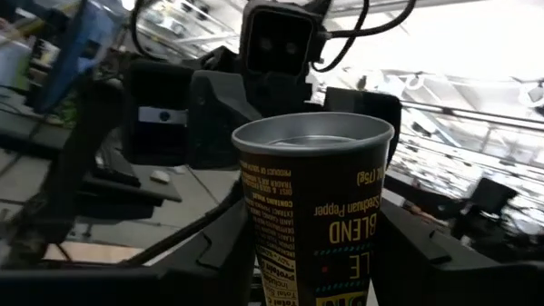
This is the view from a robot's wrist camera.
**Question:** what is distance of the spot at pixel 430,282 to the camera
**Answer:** roughly 2.4 in

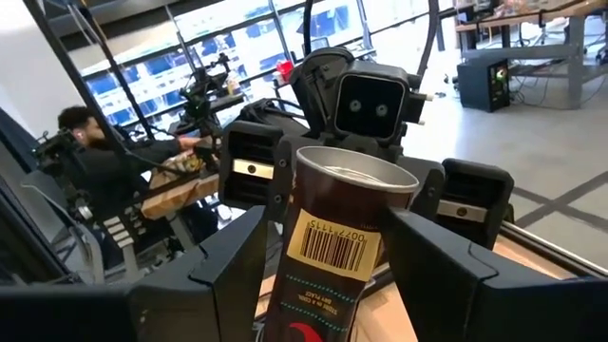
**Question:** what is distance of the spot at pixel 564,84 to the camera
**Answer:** roughly 109.6 in

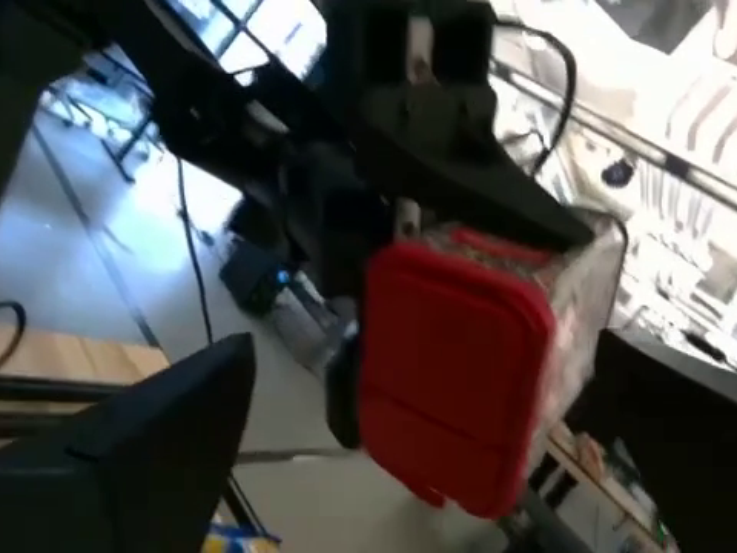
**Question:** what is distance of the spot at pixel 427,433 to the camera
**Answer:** roughly 5.1 in

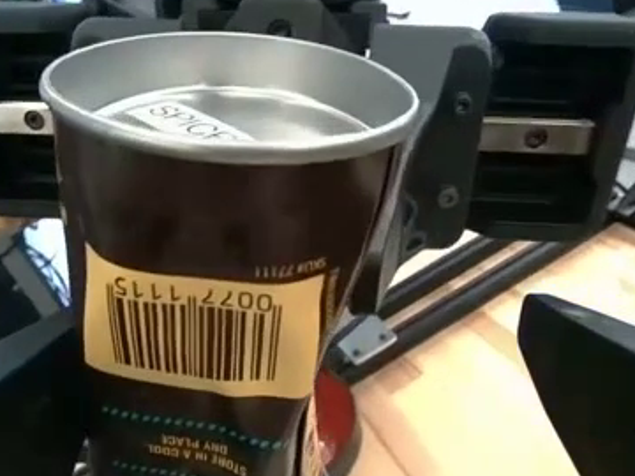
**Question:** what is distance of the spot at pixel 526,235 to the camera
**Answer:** roughly 6.6 in

